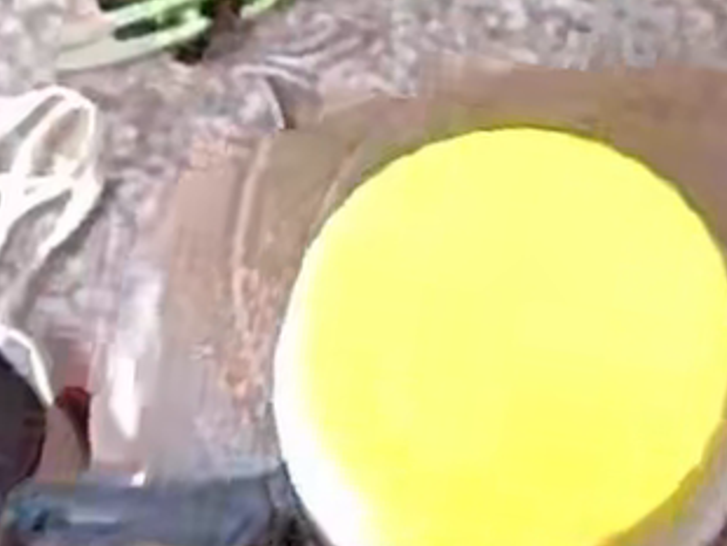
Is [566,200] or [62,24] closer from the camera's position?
[566,200]

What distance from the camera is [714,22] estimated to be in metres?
0.700

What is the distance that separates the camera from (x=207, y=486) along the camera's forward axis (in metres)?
0.274

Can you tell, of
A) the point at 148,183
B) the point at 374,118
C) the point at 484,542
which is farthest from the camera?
the point at 148,183

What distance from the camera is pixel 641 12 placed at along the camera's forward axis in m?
0.703

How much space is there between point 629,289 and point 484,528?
0.116ft

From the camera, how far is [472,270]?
222 millimetres

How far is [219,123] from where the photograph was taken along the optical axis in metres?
0.702

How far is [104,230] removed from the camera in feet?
2.249

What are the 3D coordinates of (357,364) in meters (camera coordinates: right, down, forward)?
(-0.001, 0.012, 0.220)

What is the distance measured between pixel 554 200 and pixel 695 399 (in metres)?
0.032

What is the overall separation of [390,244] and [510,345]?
0.021m

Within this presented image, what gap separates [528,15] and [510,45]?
0.015 metres

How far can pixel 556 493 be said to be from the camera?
0.689 ft

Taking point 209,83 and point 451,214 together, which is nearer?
point 451,214

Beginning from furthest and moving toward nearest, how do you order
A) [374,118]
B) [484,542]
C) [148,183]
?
[148,183] → [374,118] → [484,542]

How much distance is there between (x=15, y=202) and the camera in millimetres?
691

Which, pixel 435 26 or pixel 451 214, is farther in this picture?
pixel 435 26

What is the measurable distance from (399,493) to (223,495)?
0.060 m

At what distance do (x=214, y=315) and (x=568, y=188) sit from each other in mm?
93

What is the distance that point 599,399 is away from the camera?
0.214m

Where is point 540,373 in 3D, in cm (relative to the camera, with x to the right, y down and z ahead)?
(2.2, 1.3, 21.7)

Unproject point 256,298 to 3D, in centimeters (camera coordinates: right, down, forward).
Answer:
(-1.8, 0.4, 28.8)
